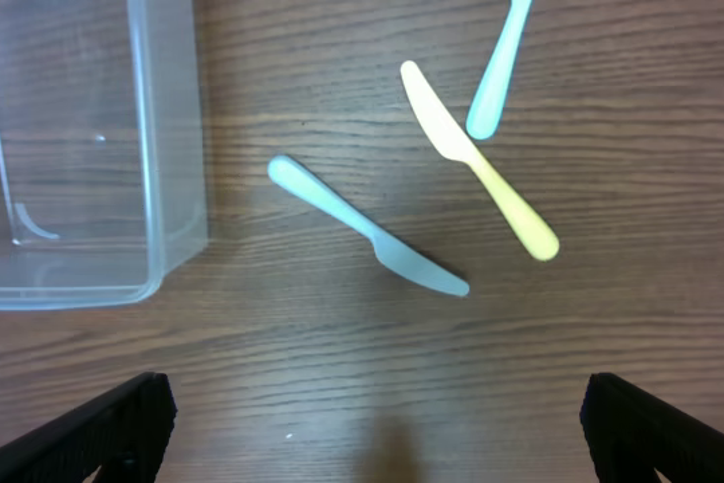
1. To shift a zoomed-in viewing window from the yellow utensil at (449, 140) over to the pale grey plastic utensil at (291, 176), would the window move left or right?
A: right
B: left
B: left
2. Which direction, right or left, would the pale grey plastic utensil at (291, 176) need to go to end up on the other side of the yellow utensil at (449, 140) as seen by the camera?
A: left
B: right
B: right
